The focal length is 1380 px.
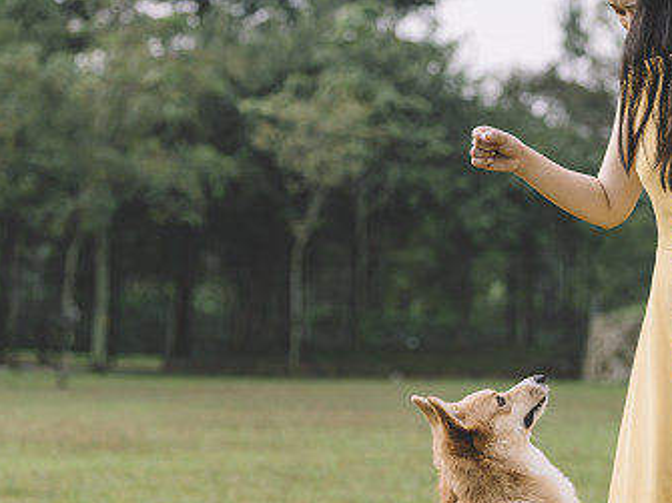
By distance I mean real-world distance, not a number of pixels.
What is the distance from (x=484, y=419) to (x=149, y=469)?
26.3 feet

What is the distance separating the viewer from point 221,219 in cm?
3562

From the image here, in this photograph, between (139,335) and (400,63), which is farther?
(139,335)

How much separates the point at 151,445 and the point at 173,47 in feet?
62.7

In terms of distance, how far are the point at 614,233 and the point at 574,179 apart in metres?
31.5

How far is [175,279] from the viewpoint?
1512 inches

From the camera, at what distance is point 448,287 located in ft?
126

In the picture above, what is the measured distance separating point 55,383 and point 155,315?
19.9m

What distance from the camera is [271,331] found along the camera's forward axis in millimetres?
38076

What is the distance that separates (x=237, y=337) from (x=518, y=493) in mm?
34975

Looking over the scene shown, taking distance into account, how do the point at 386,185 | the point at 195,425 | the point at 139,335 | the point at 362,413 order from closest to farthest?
the point at 195,425 → the point at 362,413 → the point at 386,185 → the point at 139,335

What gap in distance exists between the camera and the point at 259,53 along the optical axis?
33922 mm

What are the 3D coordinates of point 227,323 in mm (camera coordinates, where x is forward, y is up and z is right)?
(45083, -2370, -3553)

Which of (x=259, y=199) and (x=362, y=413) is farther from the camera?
(x=259, y=199)

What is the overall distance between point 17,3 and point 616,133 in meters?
32.3

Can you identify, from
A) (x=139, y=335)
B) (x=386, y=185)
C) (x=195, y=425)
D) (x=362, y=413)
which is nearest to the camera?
(x=195, y=425)

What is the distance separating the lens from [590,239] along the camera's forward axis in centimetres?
3438

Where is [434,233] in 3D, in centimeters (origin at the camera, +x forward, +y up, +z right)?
(3493, 45, 248)

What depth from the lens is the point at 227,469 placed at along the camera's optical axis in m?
11.2

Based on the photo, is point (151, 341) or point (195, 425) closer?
point (195, 425)

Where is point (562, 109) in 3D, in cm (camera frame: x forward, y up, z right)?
(3658, 374, 597)

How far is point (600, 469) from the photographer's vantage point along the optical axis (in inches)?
443

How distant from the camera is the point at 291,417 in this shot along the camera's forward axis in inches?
703
